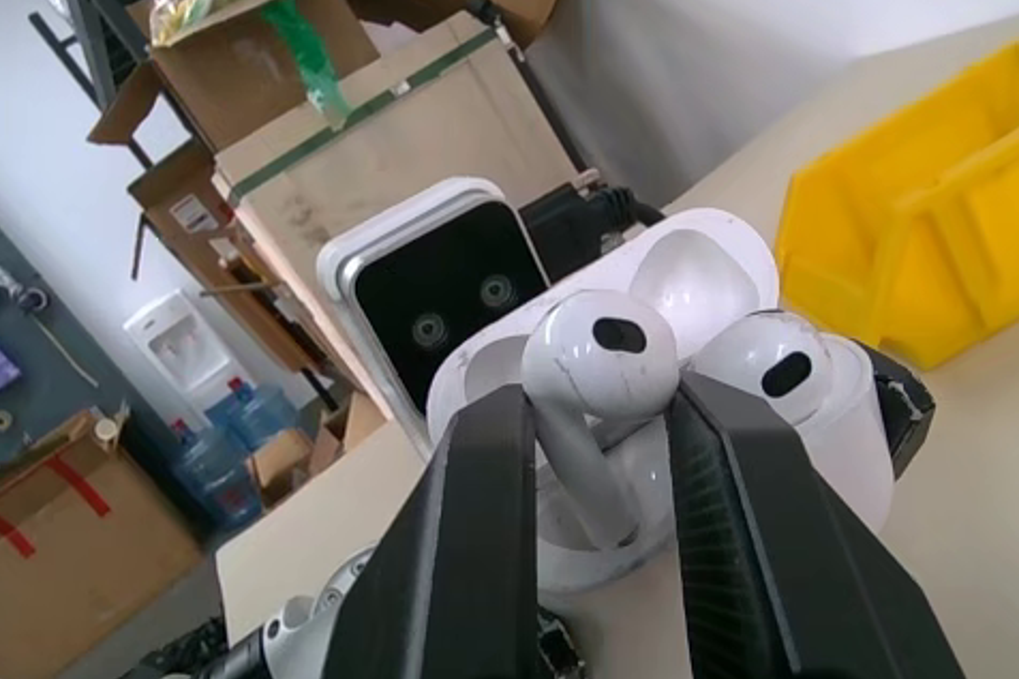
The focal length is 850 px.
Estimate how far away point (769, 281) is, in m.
0.12
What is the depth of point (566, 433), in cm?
9.7
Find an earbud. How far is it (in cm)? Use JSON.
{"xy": [600, 356], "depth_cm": 9.4}
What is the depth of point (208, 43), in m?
0.90
